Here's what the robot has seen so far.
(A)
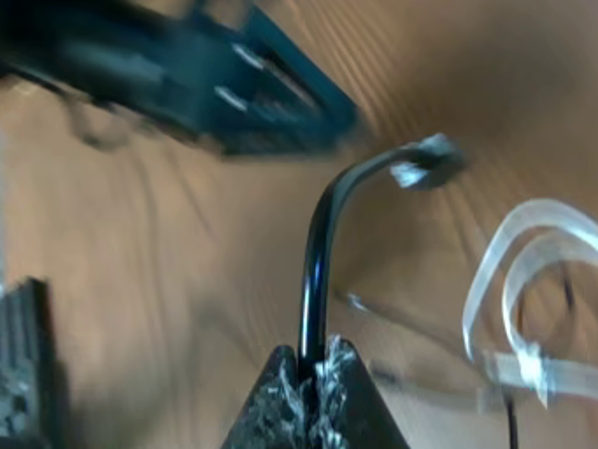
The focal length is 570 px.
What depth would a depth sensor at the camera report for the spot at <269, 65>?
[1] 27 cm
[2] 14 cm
[1] 27 cm
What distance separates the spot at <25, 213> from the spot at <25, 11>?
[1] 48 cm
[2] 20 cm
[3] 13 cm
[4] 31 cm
[1] 48 cm
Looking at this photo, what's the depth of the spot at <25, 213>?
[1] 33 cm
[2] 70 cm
[2] 70 cm
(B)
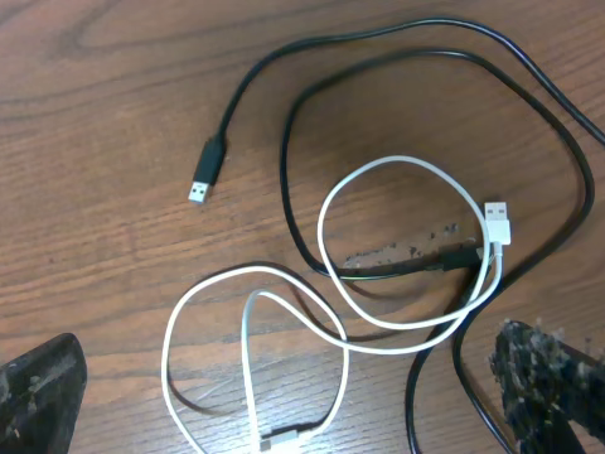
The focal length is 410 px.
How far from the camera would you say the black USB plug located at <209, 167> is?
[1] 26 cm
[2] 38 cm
[1] 26 cm
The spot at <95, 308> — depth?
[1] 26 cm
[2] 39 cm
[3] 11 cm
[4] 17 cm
[1] 26 cm
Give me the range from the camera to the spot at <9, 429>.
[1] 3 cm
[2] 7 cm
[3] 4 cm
[2] 7 cm
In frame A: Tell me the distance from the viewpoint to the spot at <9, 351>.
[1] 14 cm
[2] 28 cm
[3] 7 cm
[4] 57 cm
[4] 57 cm
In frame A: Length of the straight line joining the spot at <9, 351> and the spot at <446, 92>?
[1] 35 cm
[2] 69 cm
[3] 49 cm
[3] 49 cm
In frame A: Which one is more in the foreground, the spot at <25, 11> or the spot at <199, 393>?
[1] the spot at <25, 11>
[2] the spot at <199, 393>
[1] the spot at <25, 11>
